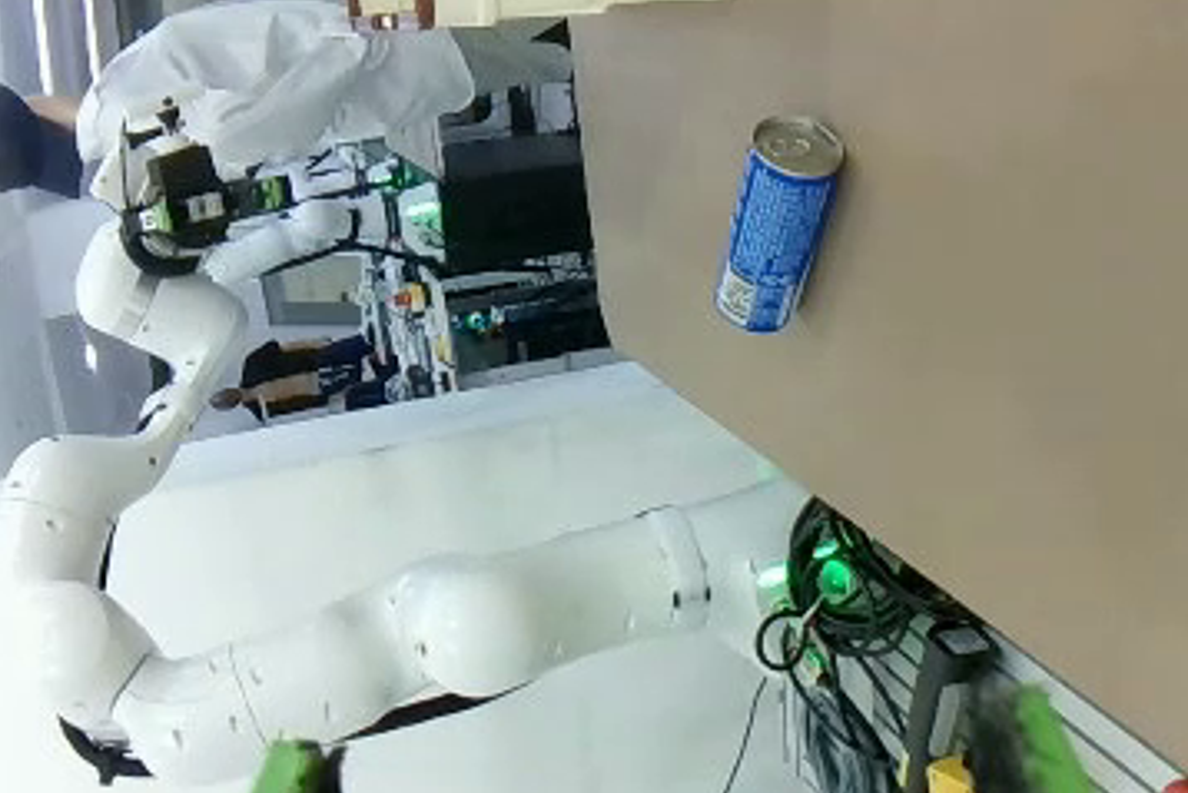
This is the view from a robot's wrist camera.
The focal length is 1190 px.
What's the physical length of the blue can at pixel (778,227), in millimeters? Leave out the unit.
135
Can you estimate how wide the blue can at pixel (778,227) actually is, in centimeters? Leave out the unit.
5.3
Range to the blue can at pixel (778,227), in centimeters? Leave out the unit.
66.1
